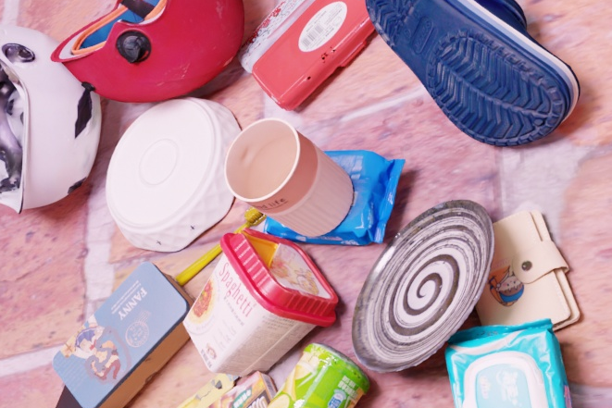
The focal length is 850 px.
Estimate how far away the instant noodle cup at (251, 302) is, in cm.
86.2
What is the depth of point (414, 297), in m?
0.762
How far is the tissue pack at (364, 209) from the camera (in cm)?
87.8
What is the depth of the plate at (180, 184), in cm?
104.0
